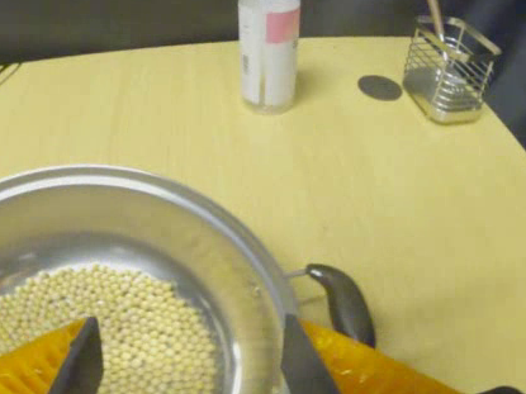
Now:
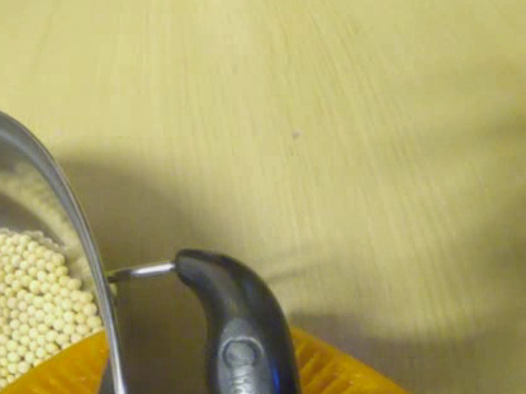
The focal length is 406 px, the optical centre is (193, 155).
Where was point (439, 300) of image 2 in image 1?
[414, 331]
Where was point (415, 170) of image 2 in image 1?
[398, 255]
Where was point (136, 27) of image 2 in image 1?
[200, 131]
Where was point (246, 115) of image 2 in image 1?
[290, 212]
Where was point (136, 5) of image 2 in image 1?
[197, 113]
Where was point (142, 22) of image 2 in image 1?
[205, 128]
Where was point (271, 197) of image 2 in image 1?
[310, 266]
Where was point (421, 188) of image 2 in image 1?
[402, 266]
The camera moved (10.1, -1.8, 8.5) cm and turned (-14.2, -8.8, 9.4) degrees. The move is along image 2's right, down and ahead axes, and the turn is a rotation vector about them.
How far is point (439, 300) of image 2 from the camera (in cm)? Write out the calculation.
In image 1: (414, 331)
Lens distortion: too large to triangulate
Estimated depth ≈ 14.5 cm
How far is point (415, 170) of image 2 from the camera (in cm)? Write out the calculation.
In image 1: (398, 255)
Lens distortion: too large to triangulate
Estimated depth ≈ 18.1 cm
